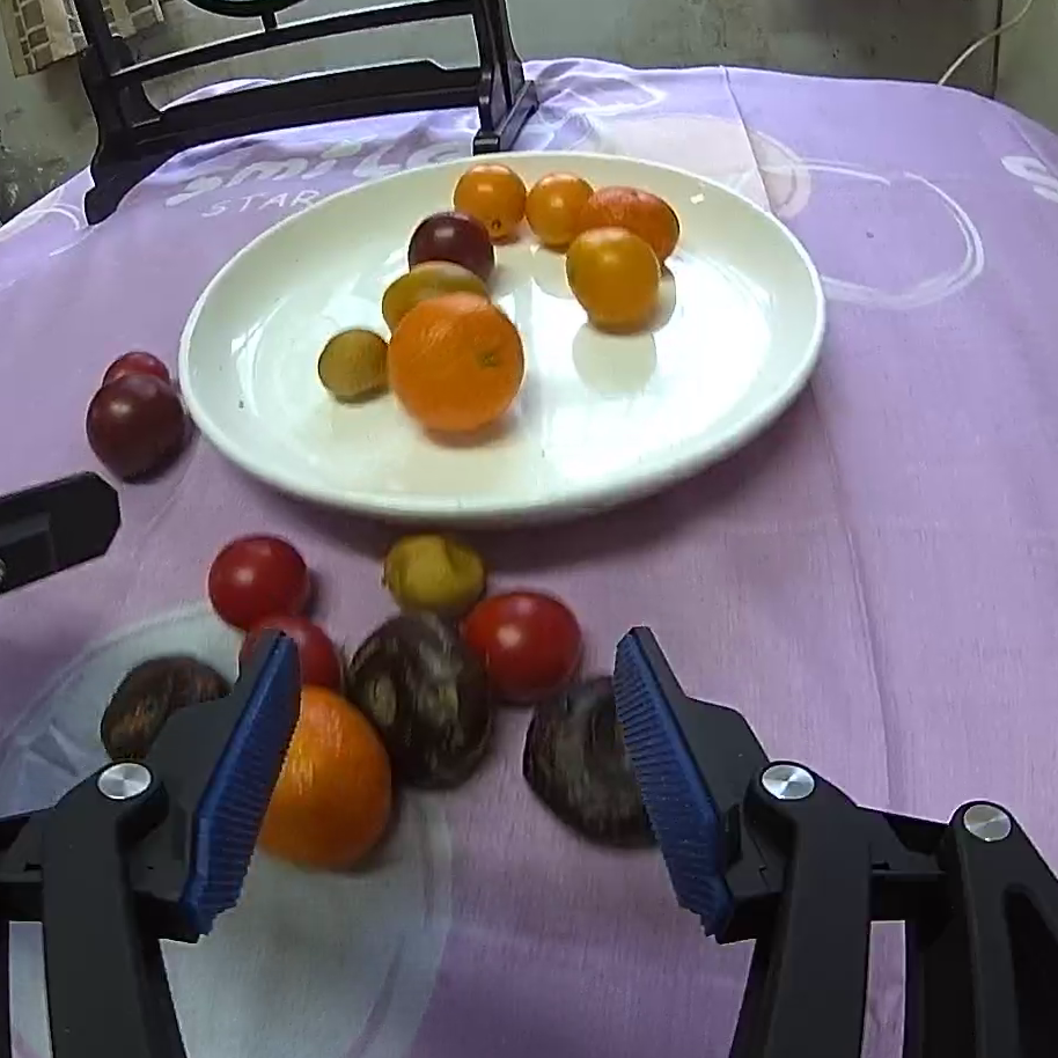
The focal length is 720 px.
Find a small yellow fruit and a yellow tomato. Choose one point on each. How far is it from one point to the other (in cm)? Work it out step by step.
Small yellow fruit: at (434, 573), depth ≈ 19.1 cm
Yellow tomato: at (614, 278), depth ≈ 26.3 cm
Gap across the image ≈ 12.0 cm
Depth gap = 26.3 - 19.1 = 7.2 cm
Total distance = sqrt(gap across the image^2 + depth gap^2) = sqrt(12.0^2 + 7.2^2) = 14.0 cm
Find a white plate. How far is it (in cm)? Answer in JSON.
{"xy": [735, 370], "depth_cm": 24.8}
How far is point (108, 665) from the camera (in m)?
0.207
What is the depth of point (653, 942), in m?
0.129
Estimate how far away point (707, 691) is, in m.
0.172
